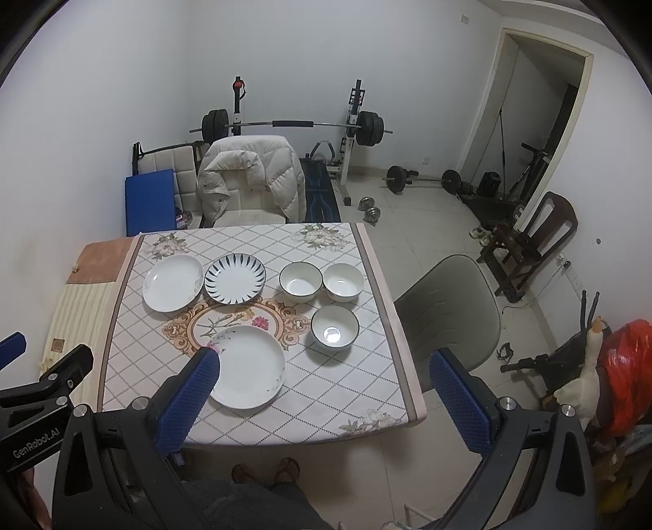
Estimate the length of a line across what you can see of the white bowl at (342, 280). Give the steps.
Real size: about 12.2 cm
Opposite edges: (323, 282), (363, 282)
Apparent size = 363 - 323 = 40 px
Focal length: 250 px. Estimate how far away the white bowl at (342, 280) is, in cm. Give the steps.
Distance = focal length * real size / apparent size = 250 * 12.2 / 40 = 76.2 cm
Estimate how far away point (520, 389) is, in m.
1.384
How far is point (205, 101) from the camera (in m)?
1.651
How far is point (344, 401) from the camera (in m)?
0.549
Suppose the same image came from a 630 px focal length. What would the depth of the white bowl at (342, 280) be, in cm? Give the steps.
Distance = focal length * real size / apparent size = 630 * 12.2 / 40 = 192.2 cm
